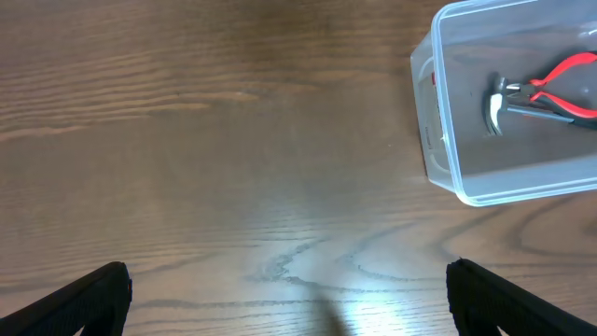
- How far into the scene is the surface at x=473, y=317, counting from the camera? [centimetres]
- ~7 centimetres.
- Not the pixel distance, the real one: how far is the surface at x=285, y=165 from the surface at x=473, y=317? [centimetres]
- ~31 centimetres.
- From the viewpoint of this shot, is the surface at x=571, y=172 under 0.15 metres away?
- No.
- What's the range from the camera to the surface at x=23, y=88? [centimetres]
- ~37 centimetres.
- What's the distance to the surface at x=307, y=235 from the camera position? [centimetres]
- ~38 centimetres.
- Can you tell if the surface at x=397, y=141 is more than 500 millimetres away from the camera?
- No.
